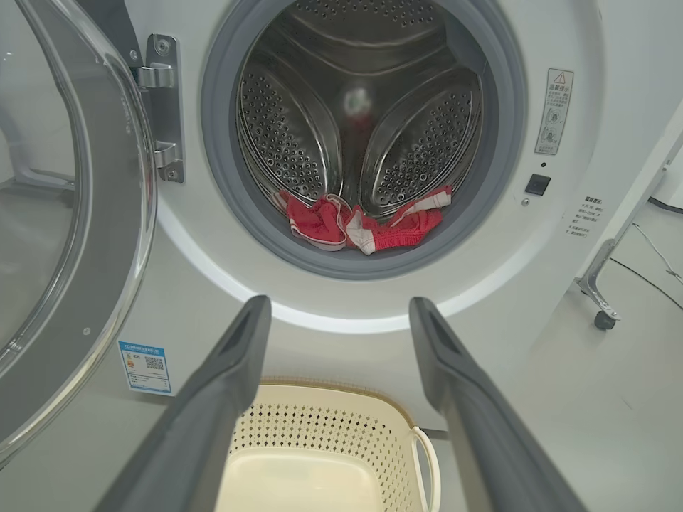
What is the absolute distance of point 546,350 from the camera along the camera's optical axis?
2.613 feet

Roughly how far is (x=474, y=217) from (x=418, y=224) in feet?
0.206

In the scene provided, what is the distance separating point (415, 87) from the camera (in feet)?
1.824

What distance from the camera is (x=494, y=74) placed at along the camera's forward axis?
283mm

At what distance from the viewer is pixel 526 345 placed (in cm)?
43.3

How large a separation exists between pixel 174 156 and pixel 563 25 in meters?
0.344

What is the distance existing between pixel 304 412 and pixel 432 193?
31.8 centimetres

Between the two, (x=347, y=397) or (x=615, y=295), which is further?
(x=615, y=295)

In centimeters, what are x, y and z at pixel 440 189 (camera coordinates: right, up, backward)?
(11.4, 7.6, -39.9)

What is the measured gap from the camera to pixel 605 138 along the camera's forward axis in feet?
0.976

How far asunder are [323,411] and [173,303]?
9.03 inches

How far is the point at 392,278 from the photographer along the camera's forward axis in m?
0.396

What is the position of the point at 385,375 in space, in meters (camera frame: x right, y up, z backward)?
(0.057, -0.155, -0.453)

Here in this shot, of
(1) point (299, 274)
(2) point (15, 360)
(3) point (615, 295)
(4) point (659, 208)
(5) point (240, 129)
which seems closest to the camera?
(2) point (15, 360)

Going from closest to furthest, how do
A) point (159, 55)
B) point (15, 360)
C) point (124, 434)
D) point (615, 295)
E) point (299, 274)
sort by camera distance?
point (15, 360)
point (159, 55)
point (299, 274)
point (124, 434)
point (615, 295)

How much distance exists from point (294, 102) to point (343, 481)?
21.59 inches

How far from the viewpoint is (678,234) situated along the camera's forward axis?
1.761m

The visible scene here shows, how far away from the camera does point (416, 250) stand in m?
0.386

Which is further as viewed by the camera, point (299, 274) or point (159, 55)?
point (299, 274)

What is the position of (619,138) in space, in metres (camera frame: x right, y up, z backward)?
(0.247, 0.105, -0.297)

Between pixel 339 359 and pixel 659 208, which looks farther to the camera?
pixel 659 208

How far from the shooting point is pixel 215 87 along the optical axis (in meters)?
0.295

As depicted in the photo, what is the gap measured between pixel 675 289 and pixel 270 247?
5.052 ft
